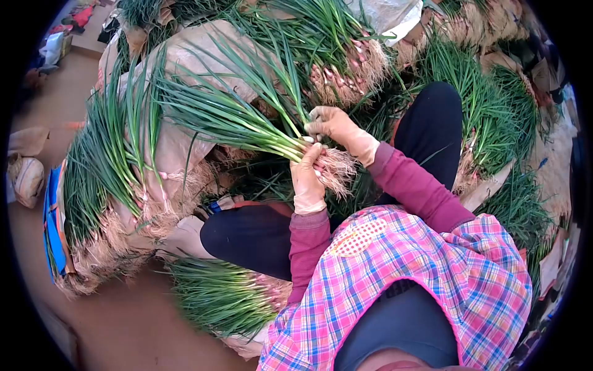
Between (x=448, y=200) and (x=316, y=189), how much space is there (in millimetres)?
274

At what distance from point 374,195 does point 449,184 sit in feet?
0.99

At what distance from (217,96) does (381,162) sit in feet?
1.32

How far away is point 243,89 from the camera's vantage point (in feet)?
1.40

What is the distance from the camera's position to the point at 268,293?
1.888 feet

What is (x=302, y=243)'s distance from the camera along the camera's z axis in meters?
0.37

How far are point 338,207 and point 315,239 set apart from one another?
11.02 inches

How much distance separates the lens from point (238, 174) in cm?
62.6

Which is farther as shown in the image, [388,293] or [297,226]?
[297,226]

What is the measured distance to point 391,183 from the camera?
0.35m

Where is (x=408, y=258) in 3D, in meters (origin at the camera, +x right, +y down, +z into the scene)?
(0.148, 0.103, 0.203)

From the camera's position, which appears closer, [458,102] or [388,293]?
[388,293]

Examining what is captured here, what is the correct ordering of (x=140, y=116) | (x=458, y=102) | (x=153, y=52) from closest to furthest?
(x=458, y=102)
(x=140, y=116)
(x=153, y=52)

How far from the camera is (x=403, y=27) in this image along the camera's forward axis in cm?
34.3

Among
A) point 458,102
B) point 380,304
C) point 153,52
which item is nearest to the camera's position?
point 380,304

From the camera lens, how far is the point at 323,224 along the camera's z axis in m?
0.37

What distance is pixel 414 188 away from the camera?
320mm

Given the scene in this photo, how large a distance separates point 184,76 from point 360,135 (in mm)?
505

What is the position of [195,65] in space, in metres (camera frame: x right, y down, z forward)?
(-0.293, -0.332, 0.420)

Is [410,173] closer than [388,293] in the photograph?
No

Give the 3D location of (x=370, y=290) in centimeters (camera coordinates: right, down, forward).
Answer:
(10.2, 15.1, 21.4)

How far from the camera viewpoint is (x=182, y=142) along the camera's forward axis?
454mm

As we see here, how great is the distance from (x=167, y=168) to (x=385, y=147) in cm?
51.6
